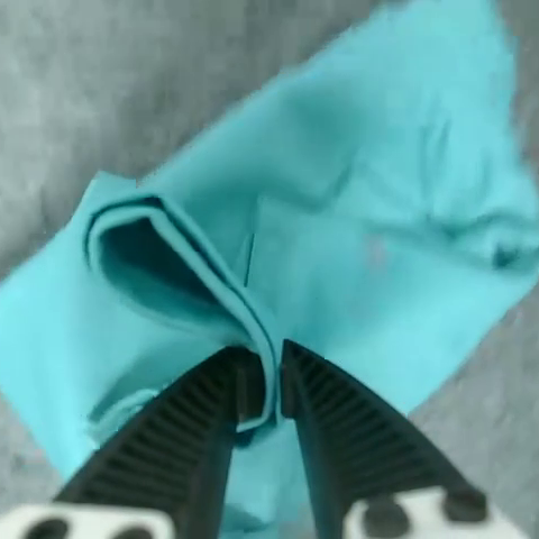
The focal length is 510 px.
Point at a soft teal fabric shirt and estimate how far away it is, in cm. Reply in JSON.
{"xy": [387, 213], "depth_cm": 17.4}
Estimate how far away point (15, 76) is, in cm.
18.2
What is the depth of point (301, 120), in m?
0.166
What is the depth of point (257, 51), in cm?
18.2
